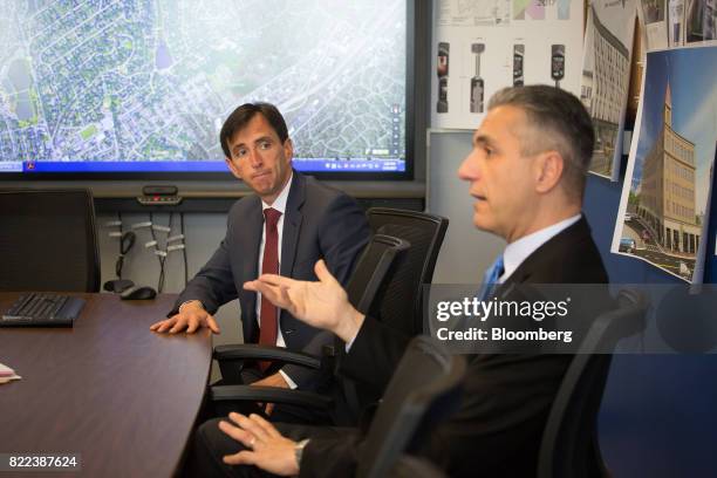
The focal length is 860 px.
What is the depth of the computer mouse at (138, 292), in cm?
295.7
